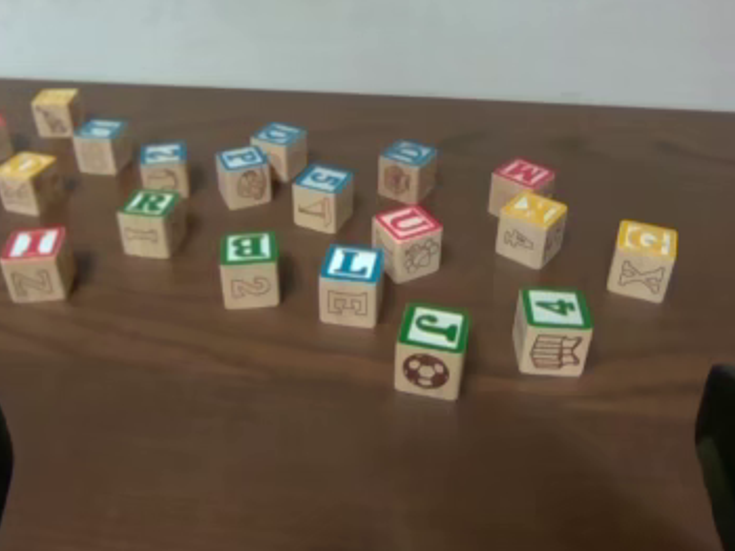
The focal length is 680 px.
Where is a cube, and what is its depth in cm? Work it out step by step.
Position in the image: (433, 333)
Edge pixels: (423, 393), (438, 309)
Size in the image = √((438 - 423)² + (393 - 309)²) = 85 px
Real size ≈ 4.0 cm
Depth = focal length · real size / size in the image = 680 · 4.0 / 85 = 32.0 cm
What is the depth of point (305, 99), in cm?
61.5
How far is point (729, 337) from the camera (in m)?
0.349
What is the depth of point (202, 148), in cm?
53.6
